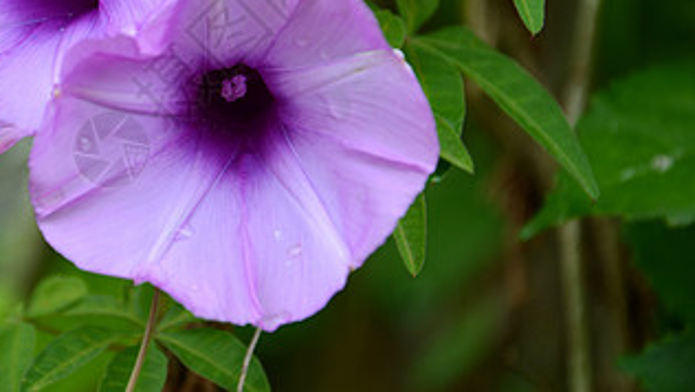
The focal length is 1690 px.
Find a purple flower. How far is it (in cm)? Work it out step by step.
Position in the image: (238, 139)
Edge pixels: (58, 249), (388, 47)
Size in pixels = sqrt((388 - 58)^2 + (249 - 47)^2) = 387 px
Real size: about 6.6 cm
Distance = focal length * real size / size in pixels = 1690 * 6.6 / 387 = 28.8 cm
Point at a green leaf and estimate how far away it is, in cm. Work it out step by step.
Position in the image: (513, 98)
Edge pixels: (443, 29), (597, 183)
Size in pixels = sqrt((597 - 443)^2 + (183 - 29)^2) = 218 px
Real size: about 4.1 cm
Distance = focal length * real size / size in pixels = 1690 * 4.1 / 218 = 31.8 cm
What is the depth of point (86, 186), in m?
0.287
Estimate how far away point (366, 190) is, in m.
0.282
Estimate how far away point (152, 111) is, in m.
0.295
